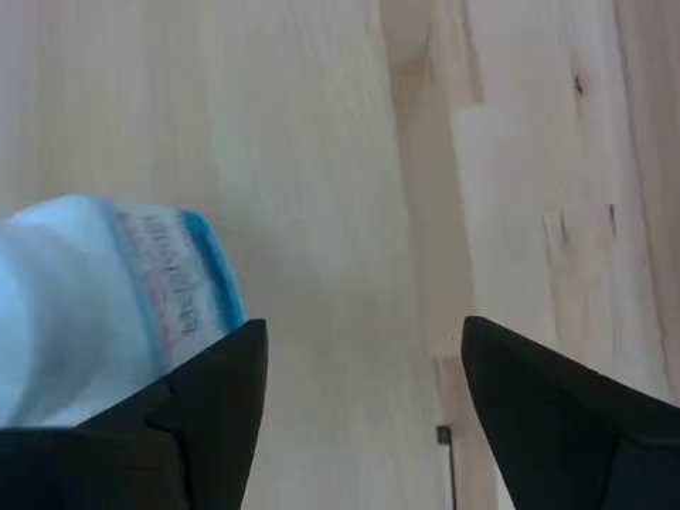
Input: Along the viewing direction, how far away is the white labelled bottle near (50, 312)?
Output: The depth is 74 mm.
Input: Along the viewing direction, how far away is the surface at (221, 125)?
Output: The depth is 153 mm.
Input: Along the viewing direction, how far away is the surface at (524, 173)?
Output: The depth is 274 mm.
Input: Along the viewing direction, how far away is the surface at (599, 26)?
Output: The depth is 265 mm.
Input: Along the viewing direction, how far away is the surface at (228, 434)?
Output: The depth is 76 mm.
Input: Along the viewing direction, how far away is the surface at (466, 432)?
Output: The depth is 281 mm.
